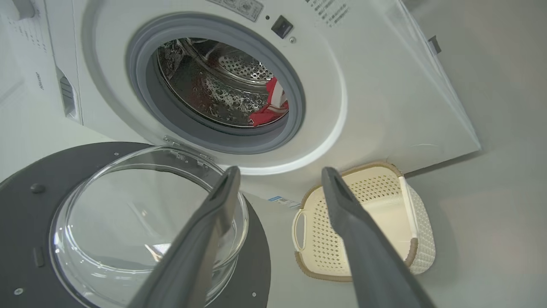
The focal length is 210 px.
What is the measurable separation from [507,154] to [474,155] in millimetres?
50

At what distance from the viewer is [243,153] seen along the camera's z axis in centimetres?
51.0

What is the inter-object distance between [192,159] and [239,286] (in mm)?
298

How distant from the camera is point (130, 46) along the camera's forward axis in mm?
302

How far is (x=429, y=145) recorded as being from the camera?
0.380 metres

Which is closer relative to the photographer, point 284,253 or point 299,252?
point 299,252

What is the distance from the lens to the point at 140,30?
0.279 meters

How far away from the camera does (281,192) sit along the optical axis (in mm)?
638

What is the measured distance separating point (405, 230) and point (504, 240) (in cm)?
15.8

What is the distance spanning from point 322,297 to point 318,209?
22.5 centimetres

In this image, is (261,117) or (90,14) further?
(261,117)

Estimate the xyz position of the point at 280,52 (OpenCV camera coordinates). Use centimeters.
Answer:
(1.2, -13.6, 28.5)

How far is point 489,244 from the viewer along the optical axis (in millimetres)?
330

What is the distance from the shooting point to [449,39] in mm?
557

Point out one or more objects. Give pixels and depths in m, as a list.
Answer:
- basket [309,266]: 0.459 m
- washer [367,99]: 0.310 m
- clothes [270,112]: 0.489 m

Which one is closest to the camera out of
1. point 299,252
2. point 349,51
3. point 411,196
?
point 349,51

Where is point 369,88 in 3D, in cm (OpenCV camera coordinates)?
(13.7, -9.1, 29.4)

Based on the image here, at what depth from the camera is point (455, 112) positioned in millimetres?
311
